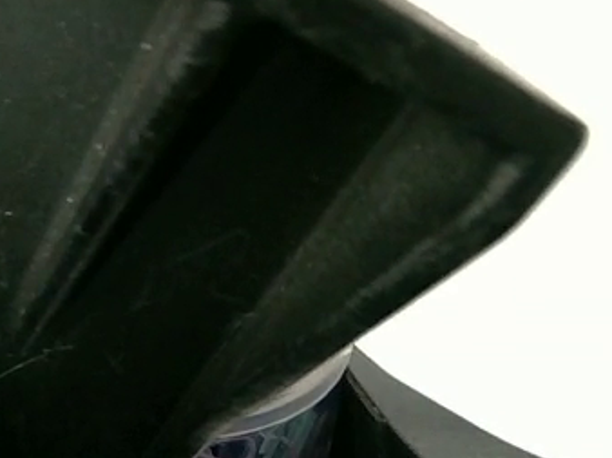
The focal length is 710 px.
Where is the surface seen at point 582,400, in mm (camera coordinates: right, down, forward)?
(143, 91, 394)

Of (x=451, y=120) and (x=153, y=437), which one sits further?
(x=153, y=437)

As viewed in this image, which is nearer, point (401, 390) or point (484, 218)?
point (484, 218)

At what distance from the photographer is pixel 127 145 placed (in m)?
0.056

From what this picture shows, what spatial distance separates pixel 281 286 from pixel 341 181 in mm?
12

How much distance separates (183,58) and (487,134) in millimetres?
22

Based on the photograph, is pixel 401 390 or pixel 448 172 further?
pixel 401 390

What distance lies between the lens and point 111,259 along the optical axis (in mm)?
64

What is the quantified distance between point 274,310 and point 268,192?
0.039 feet

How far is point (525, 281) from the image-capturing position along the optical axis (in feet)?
1.387

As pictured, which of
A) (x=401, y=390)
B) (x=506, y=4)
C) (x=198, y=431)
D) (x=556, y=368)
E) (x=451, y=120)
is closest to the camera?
(x=451, y=120)

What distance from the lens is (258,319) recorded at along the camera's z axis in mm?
67

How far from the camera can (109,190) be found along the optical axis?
5.9 centimetres

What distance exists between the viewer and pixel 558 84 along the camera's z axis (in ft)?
1.509

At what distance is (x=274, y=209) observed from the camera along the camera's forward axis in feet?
0.201

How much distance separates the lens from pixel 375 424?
0.303 ft

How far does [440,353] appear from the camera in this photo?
420 millimetres

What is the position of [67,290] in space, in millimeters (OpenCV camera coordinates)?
(-23, 6, 65)

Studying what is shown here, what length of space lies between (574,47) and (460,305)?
176 mm

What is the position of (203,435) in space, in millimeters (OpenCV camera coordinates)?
(-11, 22, 75)

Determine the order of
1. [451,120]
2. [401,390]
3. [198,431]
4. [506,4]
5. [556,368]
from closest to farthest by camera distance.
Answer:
1. [451,120]
2. [198,431]
3. [401,390]
4. [556,368]
5. [506,4]

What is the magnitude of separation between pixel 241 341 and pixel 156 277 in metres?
0.010

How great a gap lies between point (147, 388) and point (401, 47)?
0.044 meters
